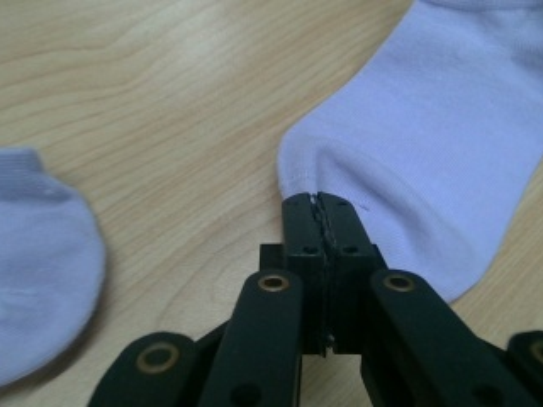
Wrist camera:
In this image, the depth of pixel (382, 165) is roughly five inches.
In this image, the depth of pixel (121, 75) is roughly six inches.
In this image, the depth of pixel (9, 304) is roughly four inches.
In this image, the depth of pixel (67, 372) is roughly four inches.
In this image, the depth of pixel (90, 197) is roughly five inches.
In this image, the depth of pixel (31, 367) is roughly four inches.
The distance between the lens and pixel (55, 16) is seven inches.
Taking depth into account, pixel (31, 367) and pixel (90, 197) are two inches apart.
